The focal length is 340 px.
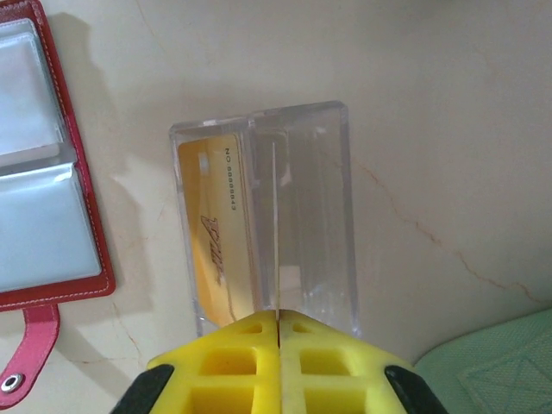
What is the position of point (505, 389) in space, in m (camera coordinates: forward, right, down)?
(0.140, 0.096, 0.076)

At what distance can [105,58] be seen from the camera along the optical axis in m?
0.173

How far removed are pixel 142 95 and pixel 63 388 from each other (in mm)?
185

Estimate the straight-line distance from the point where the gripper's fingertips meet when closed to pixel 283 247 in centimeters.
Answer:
8.5

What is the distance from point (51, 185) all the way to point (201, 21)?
115 mm

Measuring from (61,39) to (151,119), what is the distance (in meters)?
0.061

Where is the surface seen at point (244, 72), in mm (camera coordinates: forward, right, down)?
(170, -15, -67)

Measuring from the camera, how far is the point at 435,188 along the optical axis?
173 millimetres

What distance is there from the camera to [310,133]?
0.565ft

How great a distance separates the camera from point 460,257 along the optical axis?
17.8cm

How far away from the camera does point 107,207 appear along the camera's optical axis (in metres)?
0.186

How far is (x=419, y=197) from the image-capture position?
0.174m

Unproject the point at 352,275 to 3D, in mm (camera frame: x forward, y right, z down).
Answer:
(183, 42, 37)

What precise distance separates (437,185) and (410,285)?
5.5 cm

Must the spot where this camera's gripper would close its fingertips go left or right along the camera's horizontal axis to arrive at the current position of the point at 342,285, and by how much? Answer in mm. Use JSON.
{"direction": "right", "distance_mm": 36}

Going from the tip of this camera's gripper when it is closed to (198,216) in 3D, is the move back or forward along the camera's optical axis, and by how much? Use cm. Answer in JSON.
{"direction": "forward", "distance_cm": 6.4}

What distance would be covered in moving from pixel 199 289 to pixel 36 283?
9.7 cm

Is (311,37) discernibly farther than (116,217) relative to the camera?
No

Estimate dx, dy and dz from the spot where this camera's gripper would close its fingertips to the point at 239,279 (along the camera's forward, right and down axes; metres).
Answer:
(0.049, -0.016, -0.003)

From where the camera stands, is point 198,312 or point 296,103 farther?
point 198,312

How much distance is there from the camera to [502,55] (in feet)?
0.527

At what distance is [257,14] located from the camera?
16.5 cm

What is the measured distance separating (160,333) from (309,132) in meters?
0.142

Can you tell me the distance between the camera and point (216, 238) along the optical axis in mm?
148
